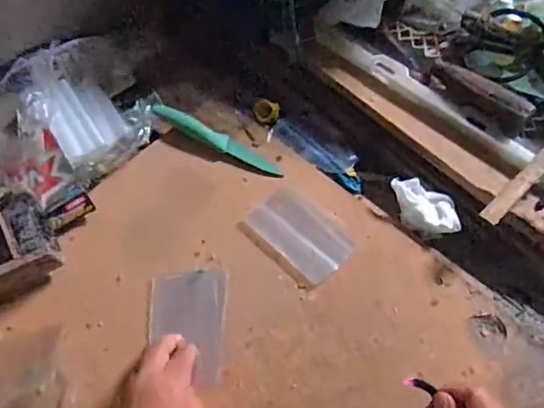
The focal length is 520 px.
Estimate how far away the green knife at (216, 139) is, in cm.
58.9
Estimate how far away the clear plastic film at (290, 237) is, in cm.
53.9
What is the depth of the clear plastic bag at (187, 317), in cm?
50.0
